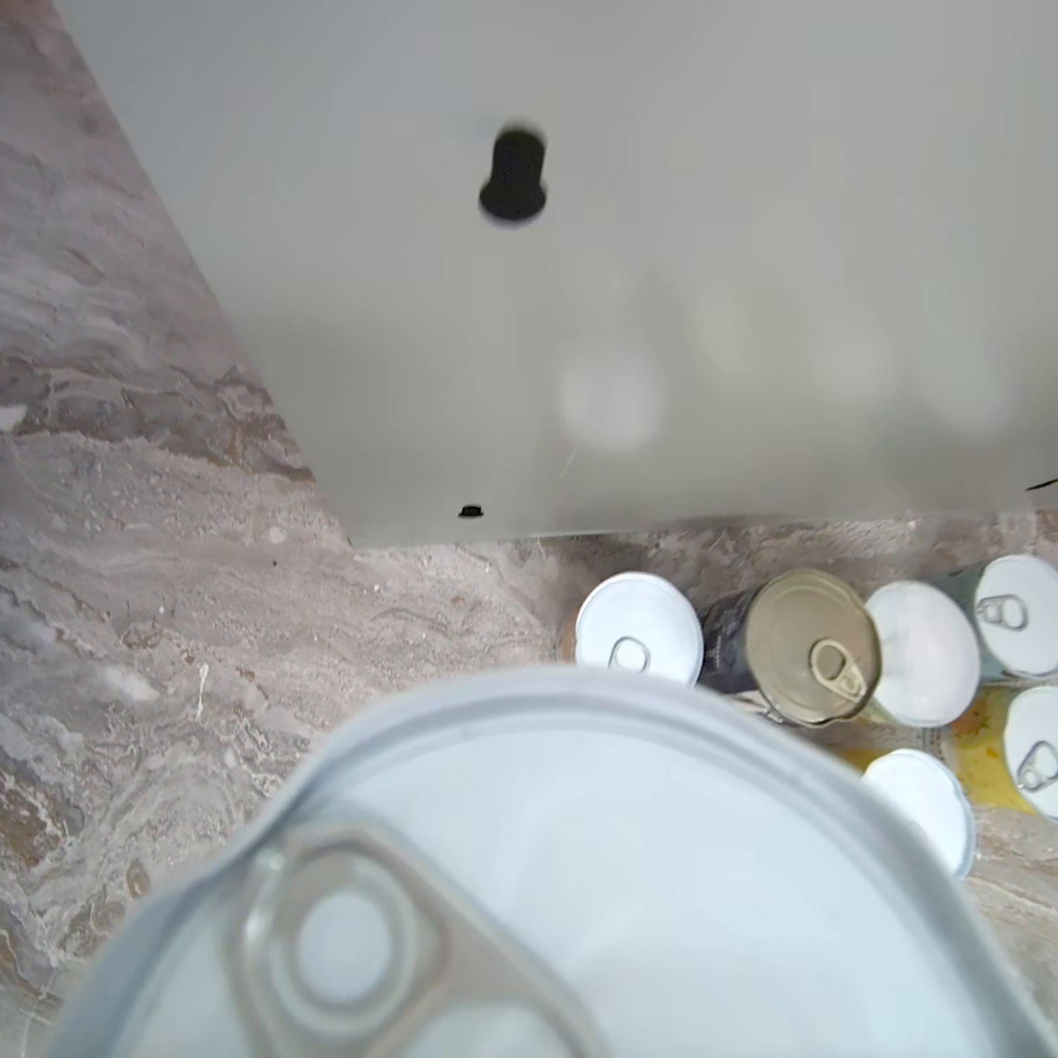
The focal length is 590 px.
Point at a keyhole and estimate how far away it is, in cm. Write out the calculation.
Location: (513, 192)
Opposite edges: (504, 224), (532, 130)
Size in pixels = √((532 - 504)² + (224 - 130)²) = 98 px
Physical size ≈ 2.0 cm
Distance from the camera = focal length × physical size / size in pixels = 590 × 2.0 / 98 = 12.0 cm
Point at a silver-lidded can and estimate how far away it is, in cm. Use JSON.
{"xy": [1012, 592], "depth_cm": 37.9}
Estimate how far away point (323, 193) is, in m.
0.124
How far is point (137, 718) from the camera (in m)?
0.343
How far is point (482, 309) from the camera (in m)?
0.164
